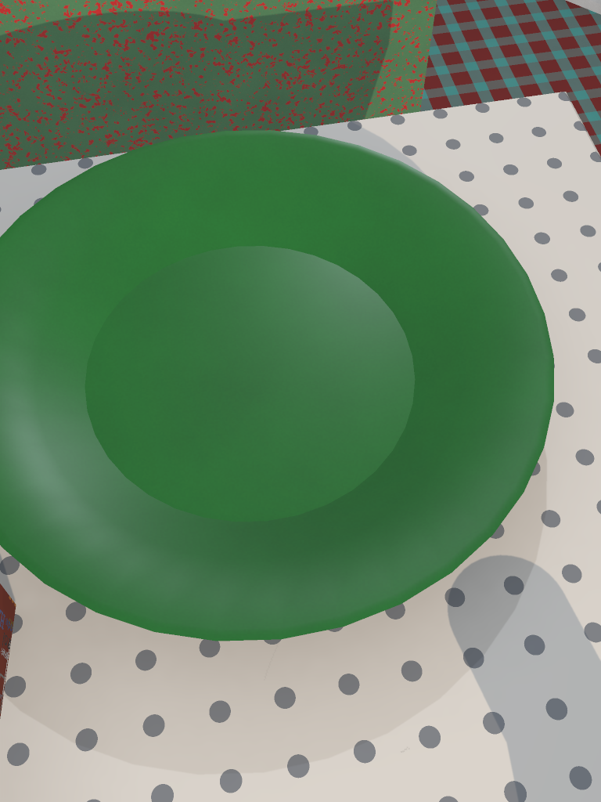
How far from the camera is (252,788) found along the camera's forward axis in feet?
0.754

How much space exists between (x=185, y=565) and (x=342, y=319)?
0.100 meters

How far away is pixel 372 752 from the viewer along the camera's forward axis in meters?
0.235

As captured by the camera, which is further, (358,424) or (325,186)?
(325,186)

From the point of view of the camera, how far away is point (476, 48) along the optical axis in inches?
55.97

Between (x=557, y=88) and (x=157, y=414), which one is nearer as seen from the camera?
(x=157, y=414)

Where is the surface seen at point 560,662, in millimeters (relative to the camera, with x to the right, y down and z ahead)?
(70, 70, 247)

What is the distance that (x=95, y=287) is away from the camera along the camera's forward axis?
0.995 ft

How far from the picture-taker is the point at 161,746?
0.235m

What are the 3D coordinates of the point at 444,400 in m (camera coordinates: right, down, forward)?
(0.044, 0.000, 0.281)

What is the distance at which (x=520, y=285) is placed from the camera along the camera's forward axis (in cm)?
29.0

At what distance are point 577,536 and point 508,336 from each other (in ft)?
0.209

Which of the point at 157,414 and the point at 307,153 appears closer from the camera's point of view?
the point at 157,414

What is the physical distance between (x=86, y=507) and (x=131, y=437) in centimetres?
2.9

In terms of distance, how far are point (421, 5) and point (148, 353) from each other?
0.344 meters

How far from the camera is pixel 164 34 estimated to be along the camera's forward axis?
1.691 feet

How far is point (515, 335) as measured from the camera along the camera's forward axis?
0.927 ft
